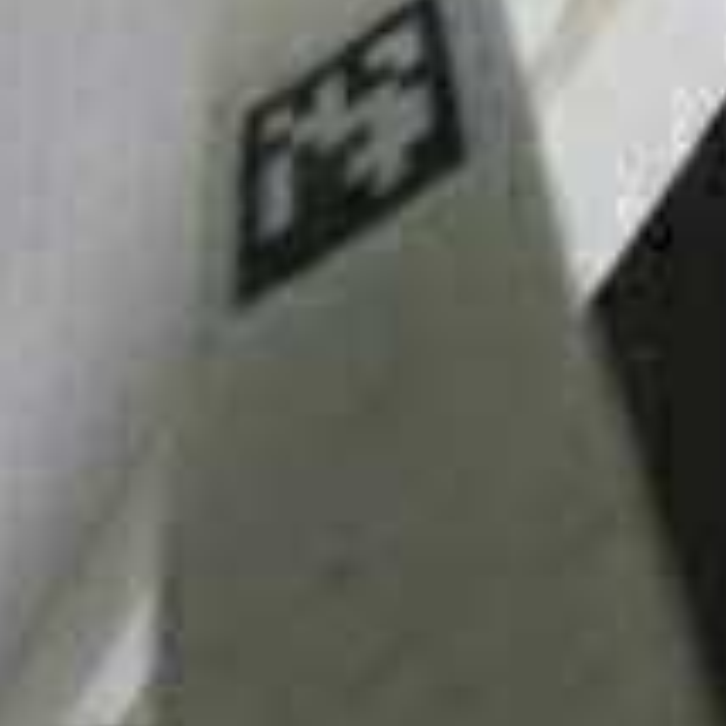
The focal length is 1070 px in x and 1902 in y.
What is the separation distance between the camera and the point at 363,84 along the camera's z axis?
0.100m

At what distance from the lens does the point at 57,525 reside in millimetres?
199

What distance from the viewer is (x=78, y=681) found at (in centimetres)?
19.0

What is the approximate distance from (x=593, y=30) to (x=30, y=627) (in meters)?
0.121

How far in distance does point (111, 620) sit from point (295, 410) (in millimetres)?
112

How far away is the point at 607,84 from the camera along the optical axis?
0.157 metres

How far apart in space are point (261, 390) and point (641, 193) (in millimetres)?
93

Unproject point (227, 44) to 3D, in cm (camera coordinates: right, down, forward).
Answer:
(-1.5, -2.0, 11.9)

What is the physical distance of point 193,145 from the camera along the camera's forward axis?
0.591 ft

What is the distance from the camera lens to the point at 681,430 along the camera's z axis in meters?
0.215

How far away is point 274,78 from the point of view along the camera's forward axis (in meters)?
0.110

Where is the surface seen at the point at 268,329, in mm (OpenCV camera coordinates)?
(-8, -2, 91)

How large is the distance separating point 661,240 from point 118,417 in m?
0.102

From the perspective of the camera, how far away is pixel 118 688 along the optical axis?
18.5 cm

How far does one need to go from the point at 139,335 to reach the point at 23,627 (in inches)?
1.61

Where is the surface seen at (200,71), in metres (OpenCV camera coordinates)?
(-0.027, -0.027, 0.177)

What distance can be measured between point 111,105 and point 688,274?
0.354 ft

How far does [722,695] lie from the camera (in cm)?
24.0
